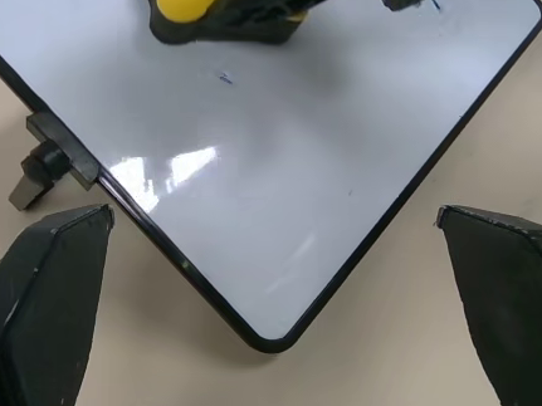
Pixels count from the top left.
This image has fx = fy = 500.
Range to pixel [216, 190]?
1: 179.9 cm
2: 41.0 cm
3: 85.9 cm
4: 19.6 cm
4
Between pixel [286, 296] and pixel [316, 76], which is nearer the lens?
1: pixel [316, 76]
2: pixel [286, 296]
2
Depth to pixel [342, 89], please.
1: 44.4 cm
2: 12.0 cm
3: 6.3 cm
4: 23.1 cm
4
Compute the norm of the vector from pixel [286, 296] to pixel [447, 40].
1: 16.5 cm
2: 9.3 cm
3: 29.2 cm
4: 5.3 cm
1
Can you estimate how far pixel [455, 76] is from pixel [430, 145]?
1: 7.0 cm
2: 4.6 cm
3: 2.0 cm
4: 3.1 cm
2
Along the viewing direction, how far away is pixel [447, 40]?
1: 54.6 cm
2: 26.4 cm
2
